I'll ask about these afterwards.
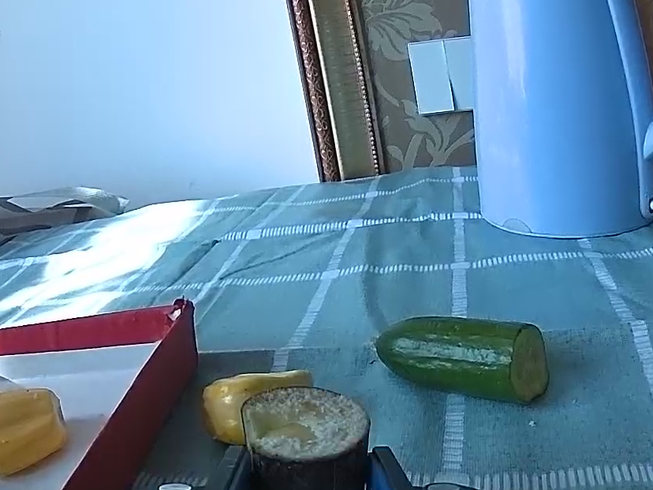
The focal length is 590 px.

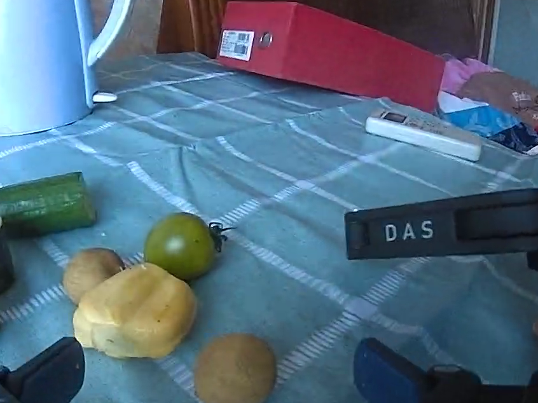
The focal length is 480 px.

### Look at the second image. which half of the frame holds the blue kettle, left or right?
left

